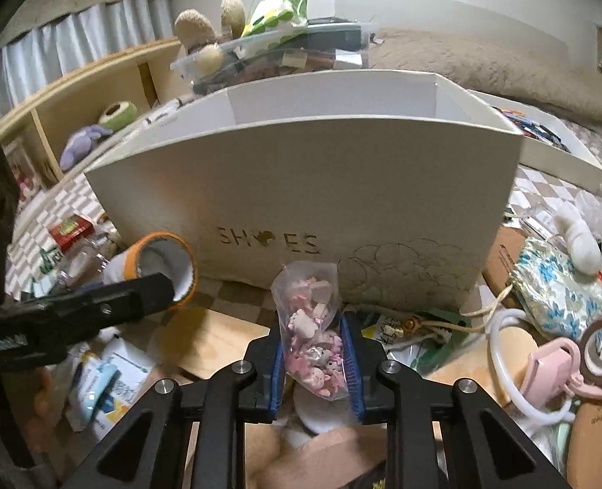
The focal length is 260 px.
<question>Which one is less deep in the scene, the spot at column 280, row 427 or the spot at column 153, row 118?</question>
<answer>spot at column 280, row 427</answer>
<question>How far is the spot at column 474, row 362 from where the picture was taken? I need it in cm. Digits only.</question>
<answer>10.0</answer>
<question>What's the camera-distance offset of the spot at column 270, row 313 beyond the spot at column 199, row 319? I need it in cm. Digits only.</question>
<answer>2.5</answer>
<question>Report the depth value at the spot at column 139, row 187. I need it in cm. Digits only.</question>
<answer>15.0</answer>
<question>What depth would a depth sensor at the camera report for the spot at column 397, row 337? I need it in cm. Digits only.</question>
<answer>12.9</answer>
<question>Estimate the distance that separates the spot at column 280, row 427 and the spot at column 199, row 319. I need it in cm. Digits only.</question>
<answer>8.2</answer>
